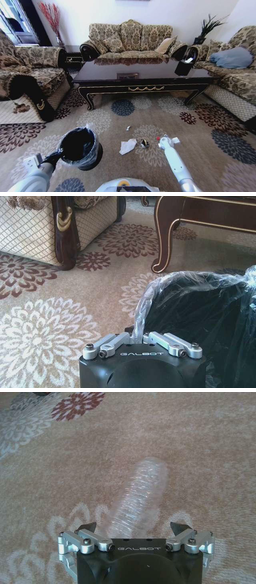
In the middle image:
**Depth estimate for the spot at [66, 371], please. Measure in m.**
approx. 0.509 m

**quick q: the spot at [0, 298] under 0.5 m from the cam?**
no

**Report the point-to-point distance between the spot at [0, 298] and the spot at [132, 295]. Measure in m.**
approx. 0.607 m

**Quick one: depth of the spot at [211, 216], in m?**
approx. 0.650 m

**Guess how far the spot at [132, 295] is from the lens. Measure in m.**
approx. 0.780 m

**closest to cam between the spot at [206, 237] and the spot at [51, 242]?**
the spot at [51, 242]

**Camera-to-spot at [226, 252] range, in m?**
approx. 1.155 m

